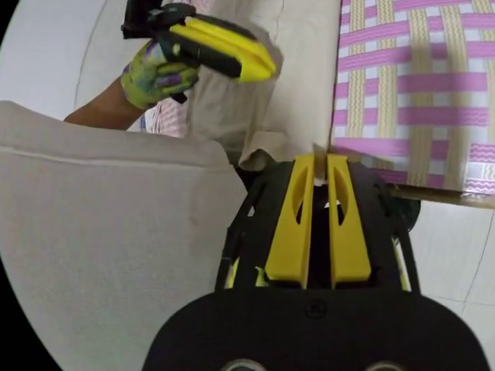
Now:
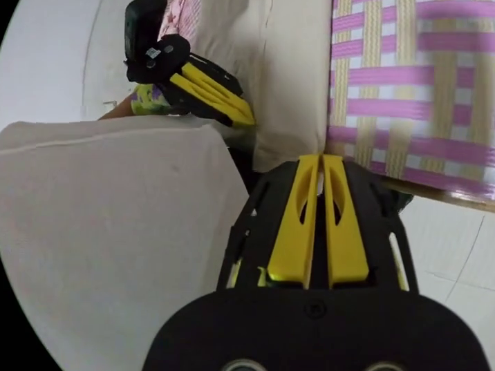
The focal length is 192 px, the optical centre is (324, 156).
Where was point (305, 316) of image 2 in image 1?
on the gripper
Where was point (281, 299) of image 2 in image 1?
on the gripper
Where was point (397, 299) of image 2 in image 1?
on the gripper
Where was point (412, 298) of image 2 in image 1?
on the gripper
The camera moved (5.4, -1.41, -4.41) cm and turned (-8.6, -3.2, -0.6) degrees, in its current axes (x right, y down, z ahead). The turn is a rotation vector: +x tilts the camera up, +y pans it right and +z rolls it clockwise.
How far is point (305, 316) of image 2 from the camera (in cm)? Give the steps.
Same point in image 1: it moves with the camera, so can't triangulate
Depth ≈ 4.1 cm
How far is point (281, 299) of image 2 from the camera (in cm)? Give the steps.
Same point in image 1: it moves with the camera, so can't triangulate
Depth ≈ 4.5 cm
